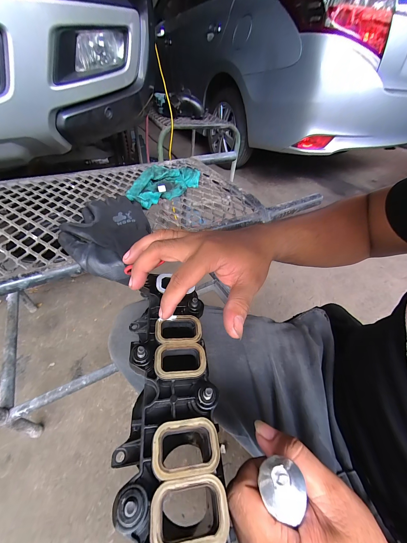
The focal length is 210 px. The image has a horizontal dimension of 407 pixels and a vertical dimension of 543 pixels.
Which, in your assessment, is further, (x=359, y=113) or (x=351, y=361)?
(x=359, y=113)

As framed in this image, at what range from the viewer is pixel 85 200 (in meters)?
0.489

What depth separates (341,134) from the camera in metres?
1.223

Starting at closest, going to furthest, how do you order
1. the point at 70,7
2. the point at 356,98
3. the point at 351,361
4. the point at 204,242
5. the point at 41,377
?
the point at 204,242, the point at 351,361, the point at 70,7, the point at 41,377, the point at 356,98

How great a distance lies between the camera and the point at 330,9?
0.941 meters

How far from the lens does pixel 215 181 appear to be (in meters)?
0.576

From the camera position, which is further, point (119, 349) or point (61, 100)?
point (61, 100)

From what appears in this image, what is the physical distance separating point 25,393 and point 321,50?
1.973 meters

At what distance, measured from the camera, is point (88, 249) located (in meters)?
0.343

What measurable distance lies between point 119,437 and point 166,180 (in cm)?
69.9

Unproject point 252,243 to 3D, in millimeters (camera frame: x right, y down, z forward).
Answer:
(52, -30, 230)

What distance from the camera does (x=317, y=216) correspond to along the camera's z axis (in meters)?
0.320

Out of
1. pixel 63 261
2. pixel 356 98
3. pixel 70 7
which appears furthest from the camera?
pixel 356 98

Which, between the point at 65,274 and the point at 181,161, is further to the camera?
the point at 181,161

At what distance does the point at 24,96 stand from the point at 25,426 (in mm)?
742

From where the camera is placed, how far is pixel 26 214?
43.0cm

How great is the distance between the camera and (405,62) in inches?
42.11

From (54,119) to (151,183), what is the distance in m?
0.293

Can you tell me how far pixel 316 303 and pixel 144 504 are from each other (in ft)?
3.162

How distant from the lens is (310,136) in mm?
1236

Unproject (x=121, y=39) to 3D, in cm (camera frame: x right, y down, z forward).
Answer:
(-22.9, -64.8, 59.4)

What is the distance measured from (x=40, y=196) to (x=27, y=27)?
1.032ft

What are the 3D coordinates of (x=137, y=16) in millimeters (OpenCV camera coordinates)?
(-188, -726, 606)
